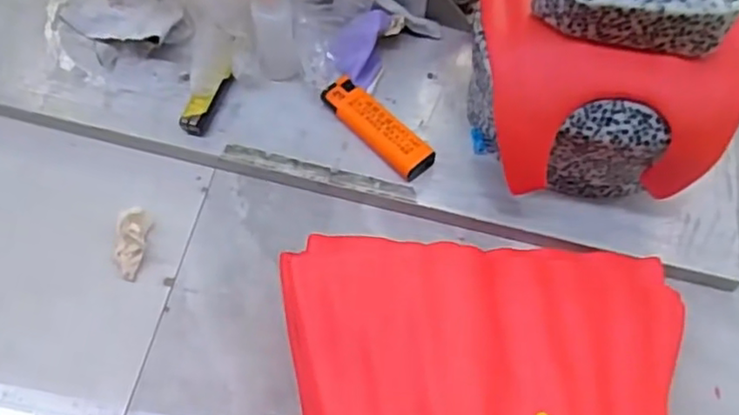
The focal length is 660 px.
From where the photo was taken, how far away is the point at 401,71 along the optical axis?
436 mm

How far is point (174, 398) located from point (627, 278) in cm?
23.2

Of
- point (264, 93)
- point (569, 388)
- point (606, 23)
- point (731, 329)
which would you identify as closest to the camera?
point (569, 388)

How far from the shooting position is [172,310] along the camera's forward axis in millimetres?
356

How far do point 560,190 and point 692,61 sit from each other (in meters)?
0.098

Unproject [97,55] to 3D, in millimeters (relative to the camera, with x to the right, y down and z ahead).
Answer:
(-175, -98, 426)

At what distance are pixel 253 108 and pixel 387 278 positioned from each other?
0.575ft

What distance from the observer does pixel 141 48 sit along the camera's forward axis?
1.408ft

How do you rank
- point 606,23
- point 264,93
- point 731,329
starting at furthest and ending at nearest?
1. point 264,93
2. point 731,329
3. point 606,23

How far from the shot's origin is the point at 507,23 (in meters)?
0.348

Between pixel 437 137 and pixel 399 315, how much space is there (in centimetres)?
15.3

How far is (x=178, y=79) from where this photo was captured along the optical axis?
0.424 metres

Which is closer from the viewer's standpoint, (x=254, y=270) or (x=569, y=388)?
(x=569, y=388)

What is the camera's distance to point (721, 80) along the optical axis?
1.092ft

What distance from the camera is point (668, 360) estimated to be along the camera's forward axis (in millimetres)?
320

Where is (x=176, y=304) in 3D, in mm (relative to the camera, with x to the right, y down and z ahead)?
(-103, 52, 357)

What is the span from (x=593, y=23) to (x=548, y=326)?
14.6 centimetres

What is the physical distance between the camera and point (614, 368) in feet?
0.973

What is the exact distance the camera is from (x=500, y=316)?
28.9 centimetres

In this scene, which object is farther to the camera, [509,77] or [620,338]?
[509,77]

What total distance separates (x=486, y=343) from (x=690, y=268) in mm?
153

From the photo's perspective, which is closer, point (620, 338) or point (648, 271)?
point (620, 338)

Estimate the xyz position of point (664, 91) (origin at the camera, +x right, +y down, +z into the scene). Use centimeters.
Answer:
(14.8, -5.8, 32.9)
